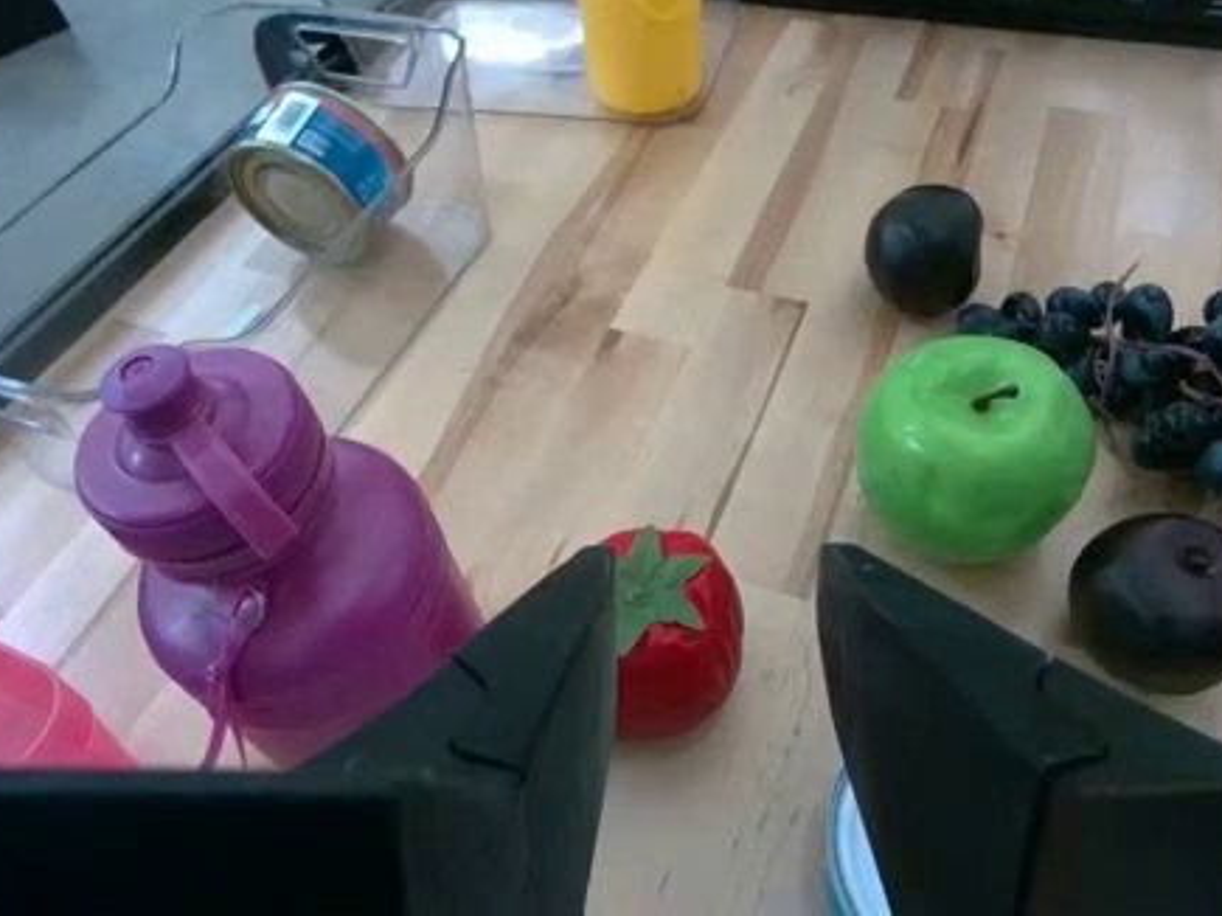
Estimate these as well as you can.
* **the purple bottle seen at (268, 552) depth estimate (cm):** 17.6
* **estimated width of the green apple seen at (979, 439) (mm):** 80
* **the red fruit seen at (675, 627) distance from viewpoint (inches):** 10.7
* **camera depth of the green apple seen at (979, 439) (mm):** 296
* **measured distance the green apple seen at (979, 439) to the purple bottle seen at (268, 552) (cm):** 22.0
